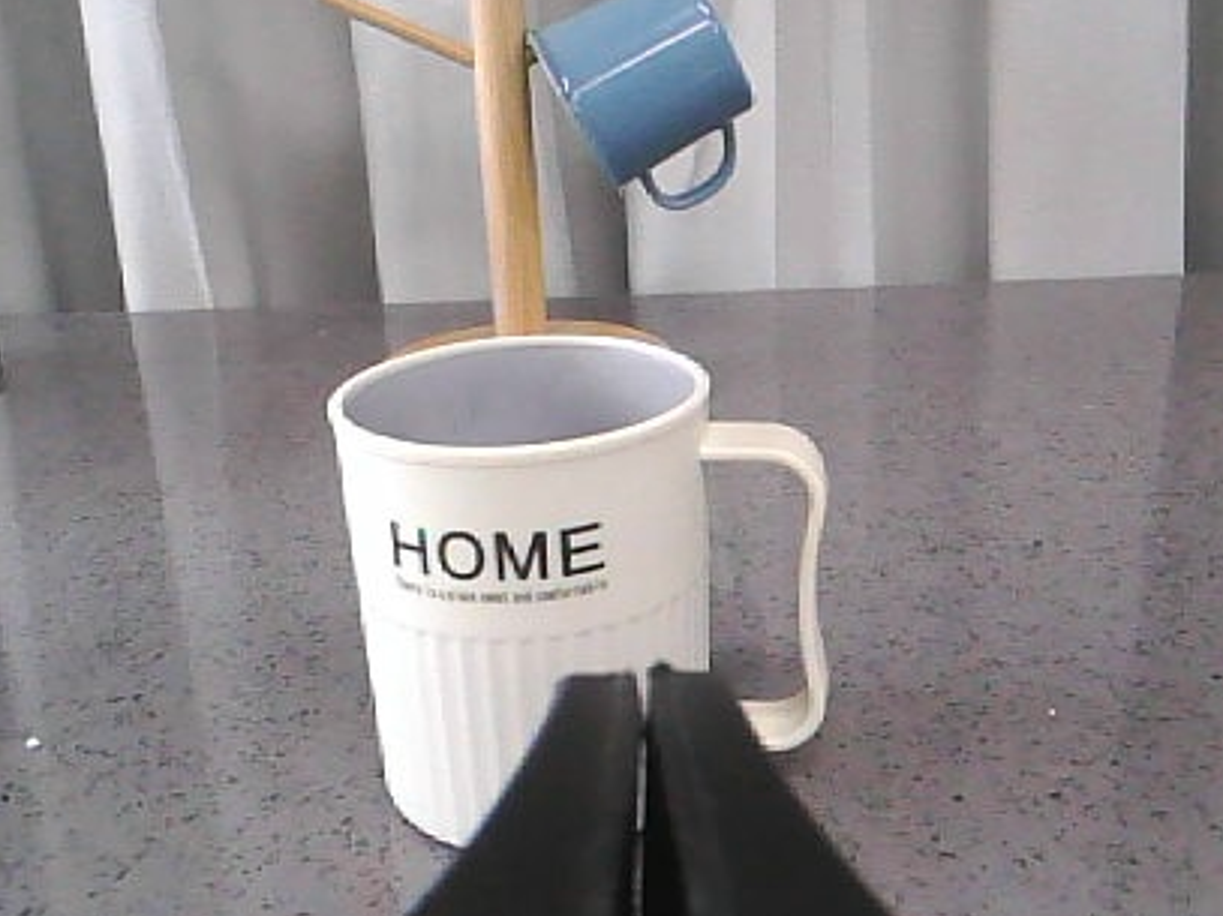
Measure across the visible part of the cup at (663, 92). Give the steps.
True span ≈ 6.7 cm
Edge pixels: (583, 135), (734, 55)
Span in pixels = √((734 - 583)² + (135 - 55)²) = 171 px
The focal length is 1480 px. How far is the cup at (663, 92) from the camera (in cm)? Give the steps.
Distance = focal length · true span / span in pixels = 1480 · 6.7 / 171 = 58.0 cm
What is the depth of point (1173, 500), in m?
0.492
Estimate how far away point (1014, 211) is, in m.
0.746
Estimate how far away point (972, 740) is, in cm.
36.2
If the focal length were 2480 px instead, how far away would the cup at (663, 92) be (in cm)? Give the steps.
Distance = focal length · true span / span in pixels = 2480 · 6.7 / 171 = 97.2 cm
